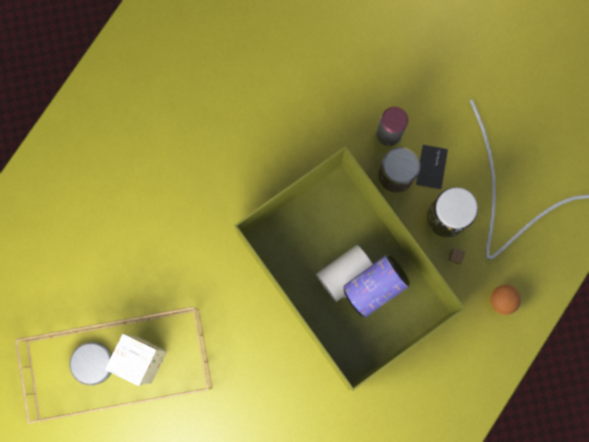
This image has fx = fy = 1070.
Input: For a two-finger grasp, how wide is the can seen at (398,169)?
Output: 0.07 metres.
